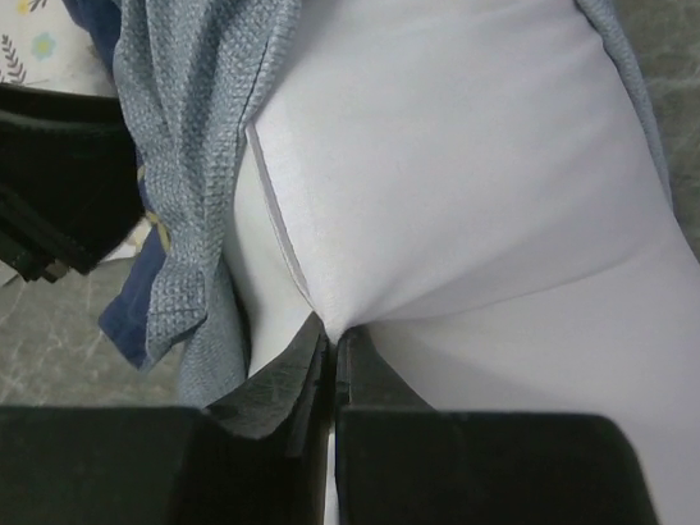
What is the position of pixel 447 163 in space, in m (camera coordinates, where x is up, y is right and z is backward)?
(0.030, 0.029, -0.151)

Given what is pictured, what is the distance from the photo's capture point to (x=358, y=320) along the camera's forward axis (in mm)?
133

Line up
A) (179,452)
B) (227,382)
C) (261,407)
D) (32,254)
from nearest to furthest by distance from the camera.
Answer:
(179,452), (261,407), (227,382), (32,254)

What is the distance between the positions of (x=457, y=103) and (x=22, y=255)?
18.8cm

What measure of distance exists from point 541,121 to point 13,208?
0.666 feet

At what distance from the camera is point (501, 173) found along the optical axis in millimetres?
153

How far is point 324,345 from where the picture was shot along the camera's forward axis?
0.113 m

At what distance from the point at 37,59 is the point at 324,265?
1.570 ft

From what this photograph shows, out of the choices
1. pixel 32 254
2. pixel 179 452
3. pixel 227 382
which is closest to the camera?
pixel 179 452

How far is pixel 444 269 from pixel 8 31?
54.2cm

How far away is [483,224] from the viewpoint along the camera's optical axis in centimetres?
15.1

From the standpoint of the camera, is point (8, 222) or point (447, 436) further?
point (8, 222)

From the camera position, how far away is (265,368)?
9.7 cm

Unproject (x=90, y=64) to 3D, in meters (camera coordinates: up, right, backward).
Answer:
(0.188, -0.247, -0.474)

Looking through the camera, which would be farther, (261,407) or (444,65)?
(444,65)

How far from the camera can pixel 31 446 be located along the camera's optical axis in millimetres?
33

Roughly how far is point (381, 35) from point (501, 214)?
0.067m

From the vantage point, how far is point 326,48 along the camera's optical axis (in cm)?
15.4

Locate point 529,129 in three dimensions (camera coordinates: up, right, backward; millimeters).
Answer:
(42, 56, -157)

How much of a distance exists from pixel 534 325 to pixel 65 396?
576mm

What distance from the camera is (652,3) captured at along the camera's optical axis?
1.199 feet

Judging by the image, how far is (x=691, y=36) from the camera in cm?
35.5

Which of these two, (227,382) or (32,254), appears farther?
(32,254)
